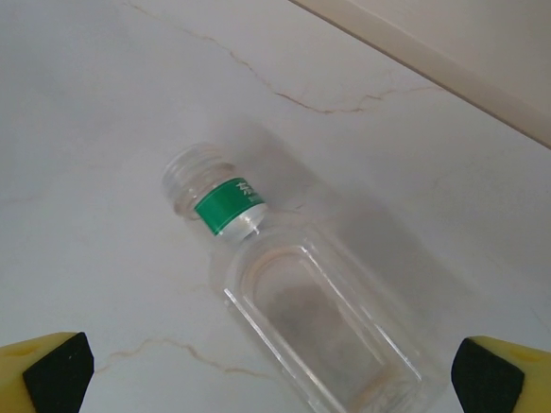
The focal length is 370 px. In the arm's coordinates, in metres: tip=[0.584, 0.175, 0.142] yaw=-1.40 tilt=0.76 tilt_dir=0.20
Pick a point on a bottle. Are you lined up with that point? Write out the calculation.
Bottle: pixel (301, 295)
Where the gripper would land if it went straight down: (275, 340)
Error right in the image ~ 0.014 m
Error up in the image ~ 0.025 m
Image right, in the arm's axes = (cos(yaw), sin(yaw)) = (cos(-1.40), sin(-1.40)) = (0.170, -0.985)
Image up, in the arm's axes = (-sin(yaw), cos(yaw)) = (0.985, 0.170)
Move = error right * image right + error up * image up = 0.014 * (0.170, -0.985) + 0.025 * (0.985, 0.170) = (0.027, -0.010) m
Target = tip + move = (0.584, 0.175) + (0.027, -0.010) = (0.611, 0.165) m
Length of the move = sqrt(0.027**2 + (-0.010)**2) = 0.029 m
Lined up (within 0.02 m)? 0.029 >= 0.02, so no
